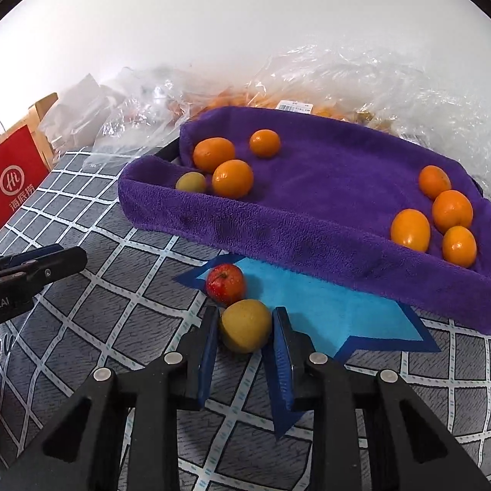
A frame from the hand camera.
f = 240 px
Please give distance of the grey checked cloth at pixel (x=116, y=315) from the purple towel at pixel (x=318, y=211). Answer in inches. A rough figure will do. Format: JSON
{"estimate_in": 6}
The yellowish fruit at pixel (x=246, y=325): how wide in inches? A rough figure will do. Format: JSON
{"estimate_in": 1}
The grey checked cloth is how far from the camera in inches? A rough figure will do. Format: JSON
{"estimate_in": 5}
